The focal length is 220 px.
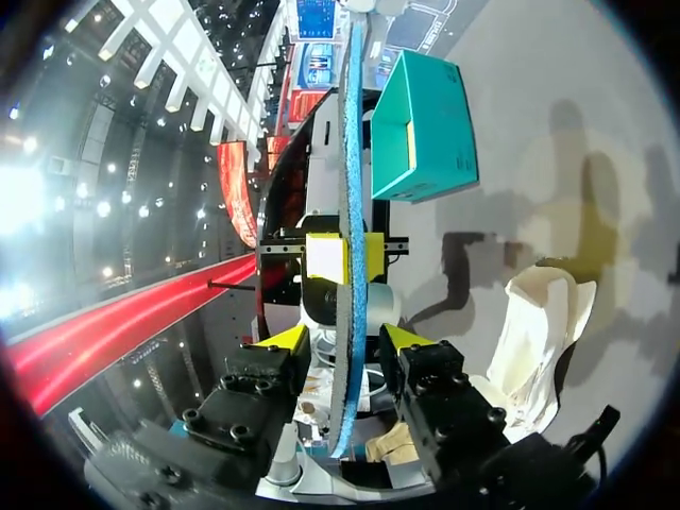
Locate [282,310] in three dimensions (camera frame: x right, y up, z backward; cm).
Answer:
(-79.4, -82.8, -268.8)

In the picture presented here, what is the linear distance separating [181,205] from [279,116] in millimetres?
4173

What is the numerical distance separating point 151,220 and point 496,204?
6226mm

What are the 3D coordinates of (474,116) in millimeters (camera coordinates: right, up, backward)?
(262, 261, -347)

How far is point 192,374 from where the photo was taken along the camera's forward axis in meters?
4.946

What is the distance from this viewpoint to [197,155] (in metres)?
5.166

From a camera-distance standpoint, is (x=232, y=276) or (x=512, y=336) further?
(x=232, y=276)

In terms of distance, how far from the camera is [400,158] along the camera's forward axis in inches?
28.21

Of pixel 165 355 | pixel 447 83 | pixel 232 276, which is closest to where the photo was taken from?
pixel 447 83

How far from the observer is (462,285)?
427mm

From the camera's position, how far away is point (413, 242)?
718 millimetres

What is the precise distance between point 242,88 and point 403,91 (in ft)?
26.780

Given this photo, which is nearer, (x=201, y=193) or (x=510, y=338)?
(x=510, y=338)

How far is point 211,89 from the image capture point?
15.606ft

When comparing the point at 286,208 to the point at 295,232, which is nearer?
the point at 295,232

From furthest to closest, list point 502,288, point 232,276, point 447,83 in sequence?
point 232,276
point 447,83
point 502,288

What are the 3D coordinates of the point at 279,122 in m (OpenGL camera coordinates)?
(-2.116, 3.987, -6.364)

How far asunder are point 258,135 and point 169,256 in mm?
4708

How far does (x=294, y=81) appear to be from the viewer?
5.826 metres

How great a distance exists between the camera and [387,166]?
0.713 meters

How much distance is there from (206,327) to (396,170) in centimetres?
742.4

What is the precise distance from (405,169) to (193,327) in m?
7.172

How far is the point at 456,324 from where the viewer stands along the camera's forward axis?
0.434 m
